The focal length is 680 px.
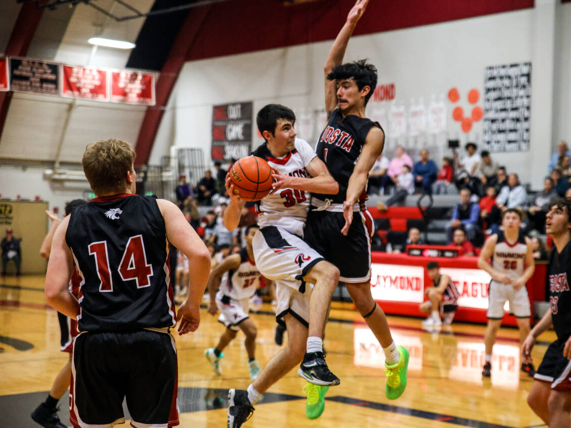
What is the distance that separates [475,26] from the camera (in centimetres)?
1573

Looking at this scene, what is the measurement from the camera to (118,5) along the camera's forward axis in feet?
67.6

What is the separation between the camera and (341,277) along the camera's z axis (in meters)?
4.33

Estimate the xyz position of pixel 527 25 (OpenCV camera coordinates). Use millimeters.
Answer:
(5286, -4113, 14814)

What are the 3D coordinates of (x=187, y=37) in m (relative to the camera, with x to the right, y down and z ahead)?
(-3.25, -5.82, 22.63)

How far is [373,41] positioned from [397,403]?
523 inches

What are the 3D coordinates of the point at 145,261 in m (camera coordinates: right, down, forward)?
(-0.58, 0.20, 2.85)

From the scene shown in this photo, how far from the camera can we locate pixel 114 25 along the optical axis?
2103cm

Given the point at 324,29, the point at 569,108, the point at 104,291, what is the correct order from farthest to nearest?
the point at 324,29
the point at 569,108
the point at 104,291

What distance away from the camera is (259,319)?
11730 millimetres

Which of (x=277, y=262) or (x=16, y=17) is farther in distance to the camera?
(x=16, y=17)

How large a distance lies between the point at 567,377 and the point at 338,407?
2.35 meters

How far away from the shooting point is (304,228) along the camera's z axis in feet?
14.5

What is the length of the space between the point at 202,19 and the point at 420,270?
536 inches

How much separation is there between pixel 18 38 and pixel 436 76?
1146 centimetres

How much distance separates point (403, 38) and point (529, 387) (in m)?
12.1

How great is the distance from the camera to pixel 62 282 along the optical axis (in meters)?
2.90

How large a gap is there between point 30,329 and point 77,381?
811 centimetres

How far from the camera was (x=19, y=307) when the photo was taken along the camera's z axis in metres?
13.1

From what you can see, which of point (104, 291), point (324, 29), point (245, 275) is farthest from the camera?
point (324, 29)

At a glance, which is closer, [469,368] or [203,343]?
[469,368]

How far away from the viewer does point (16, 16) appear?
19.2 meters

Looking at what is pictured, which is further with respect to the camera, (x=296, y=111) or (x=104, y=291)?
(x=296, y=111)
